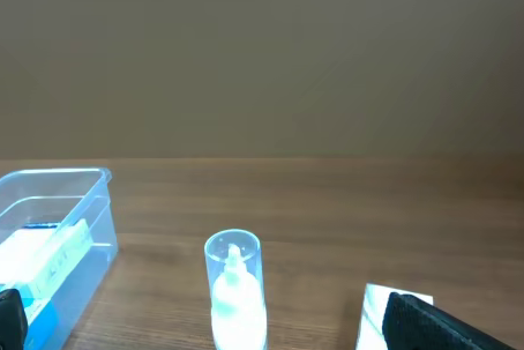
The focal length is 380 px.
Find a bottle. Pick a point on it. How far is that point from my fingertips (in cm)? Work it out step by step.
Where the fingertips would meet: at (213, 309), depth: about 9.5 cm
Bottle: at (226, 265), depth: about 19.3 cm
Ahead = object depth - fingertip depth = 19.3 - 9.5 = 9.8 cm
Right of the fingertips: about 0.6 cm
Down from the fingertips: about 1.3 cm
Straight-line distance = sqrt(ahead^2 + right^2 + down^2) = sqrt(9.8^2 + 0.6^2 + 1.3^2) = 9.9 cm
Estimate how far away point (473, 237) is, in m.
0.383
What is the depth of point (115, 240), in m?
0.415
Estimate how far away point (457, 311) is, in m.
0.304
